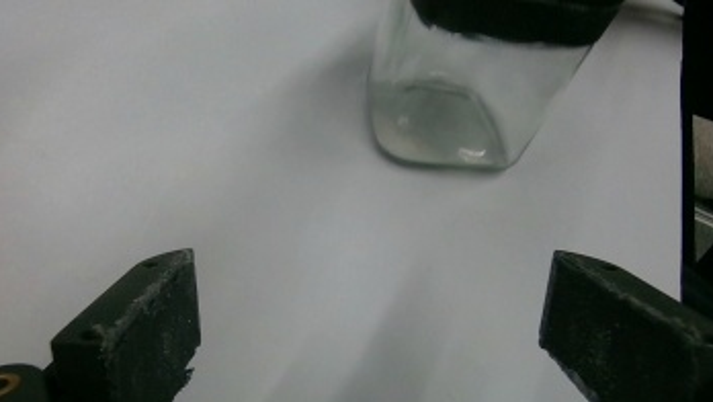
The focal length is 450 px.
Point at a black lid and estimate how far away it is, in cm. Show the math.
Pixel: (568, 23)
Opposite edges: (423, 22), (609, 22)
Size in pixels = 609 - 423 = 186 px
Actual size ≈ 6.4 cm
Depth = focal length * actual size / size in pixels = 450 * 6.4 / 186 = 15.5 cm
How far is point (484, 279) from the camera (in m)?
0.182
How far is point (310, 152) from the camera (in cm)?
20.8
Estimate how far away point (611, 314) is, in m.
0.078
